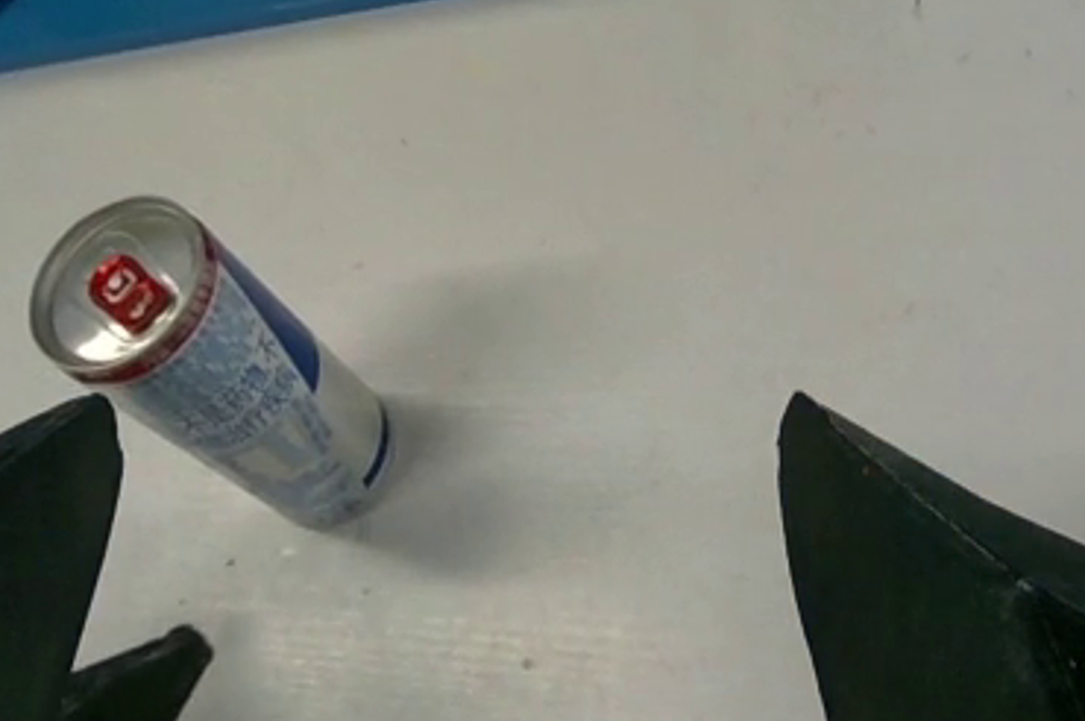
the can at (151, 312)_width - 0.048 m.
the can at (151, 312) observed depth - 0.291 m.
